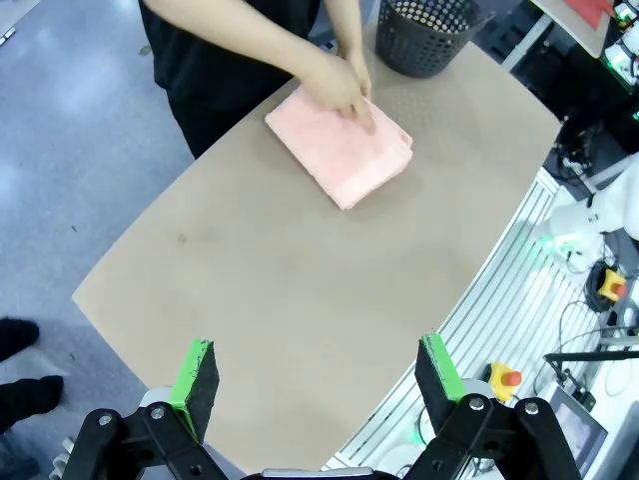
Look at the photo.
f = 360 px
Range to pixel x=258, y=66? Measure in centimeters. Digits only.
68.0
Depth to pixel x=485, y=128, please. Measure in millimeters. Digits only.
819
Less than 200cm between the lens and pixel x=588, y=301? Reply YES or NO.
YES
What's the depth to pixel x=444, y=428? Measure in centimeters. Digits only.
9.4
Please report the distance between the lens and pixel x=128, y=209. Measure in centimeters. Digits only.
157.7
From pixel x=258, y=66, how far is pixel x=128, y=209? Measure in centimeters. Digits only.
121.0
